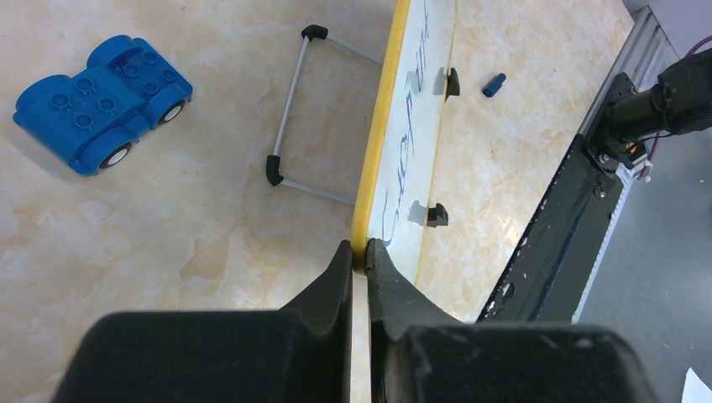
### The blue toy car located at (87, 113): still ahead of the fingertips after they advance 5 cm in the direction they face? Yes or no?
yes

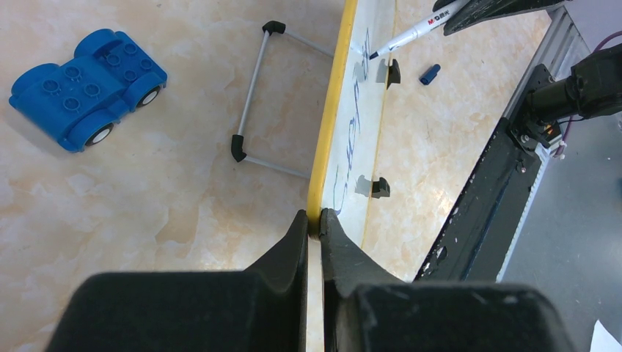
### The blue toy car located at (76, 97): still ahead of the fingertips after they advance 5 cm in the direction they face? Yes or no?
yes

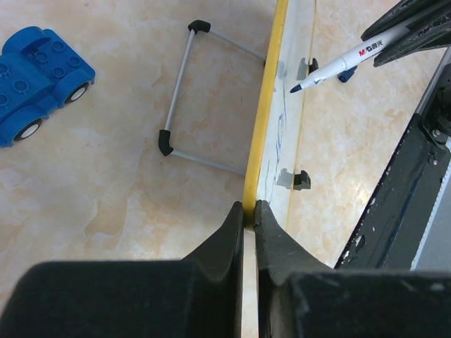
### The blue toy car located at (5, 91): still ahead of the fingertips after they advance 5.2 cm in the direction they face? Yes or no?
yes

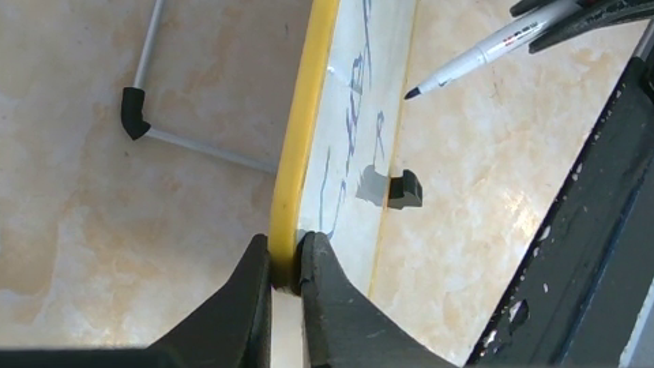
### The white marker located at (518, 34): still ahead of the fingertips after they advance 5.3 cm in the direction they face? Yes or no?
yes

